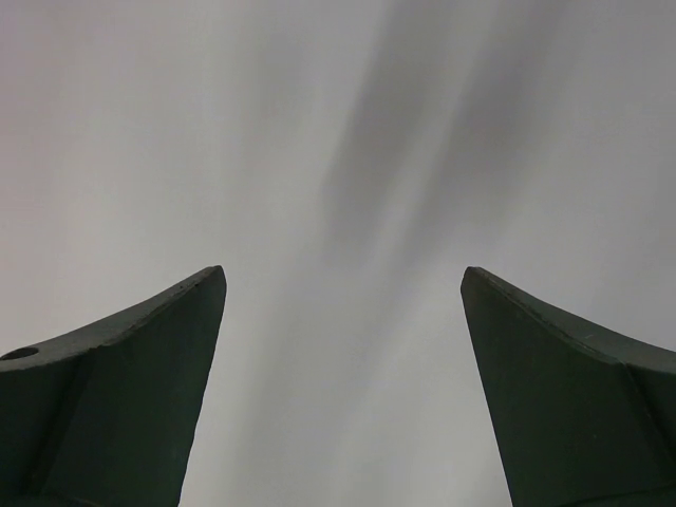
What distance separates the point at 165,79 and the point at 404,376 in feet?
0.723

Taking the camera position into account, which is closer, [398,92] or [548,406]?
[548,406]

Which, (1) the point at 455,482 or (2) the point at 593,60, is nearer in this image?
(2) the point at 593,60

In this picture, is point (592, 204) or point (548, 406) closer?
point (548, 406)

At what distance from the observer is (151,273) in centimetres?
26.7

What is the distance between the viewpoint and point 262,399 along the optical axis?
0.276m

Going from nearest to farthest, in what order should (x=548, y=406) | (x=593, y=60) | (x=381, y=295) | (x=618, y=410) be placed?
1. (x=618, y=410)
2. (x=548, y=406)
3. (x=593, y=60)
4. (x=381, y=295)

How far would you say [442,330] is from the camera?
0.772 feet

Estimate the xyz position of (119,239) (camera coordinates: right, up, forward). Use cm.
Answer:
(-14.4, 1.1, 26.5)

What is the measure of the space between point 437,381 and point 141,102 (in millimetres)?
239

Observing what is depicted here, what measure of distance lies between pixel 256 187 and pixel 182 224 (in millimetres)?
56

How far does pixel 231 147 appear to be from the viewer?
23.2cm

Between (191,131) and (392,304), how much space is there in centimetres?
15.2

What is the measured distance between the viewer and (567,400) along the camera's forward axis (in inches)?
3.17

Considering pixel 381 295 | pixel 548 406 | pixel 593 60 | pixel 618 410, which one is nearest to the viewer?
pixel 618 410

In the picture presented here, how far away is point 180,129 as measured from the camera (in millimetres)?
237

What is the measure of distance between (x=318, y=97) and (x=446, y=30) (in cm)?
6.9

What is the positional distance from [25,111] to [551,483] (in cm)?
32.5

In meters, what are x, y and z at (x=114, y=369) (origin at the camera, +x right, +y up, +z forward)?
(-0.042, -0.021, 0.075)

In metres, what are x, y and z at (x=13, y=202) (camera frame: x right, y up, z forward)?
(-0.222, 0.036, 0.275)

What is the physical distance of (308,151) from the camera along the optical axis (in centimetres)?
22.3

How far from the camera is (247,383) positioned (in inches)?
10.81

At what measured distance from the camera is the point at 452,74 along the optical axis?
0.648 ft
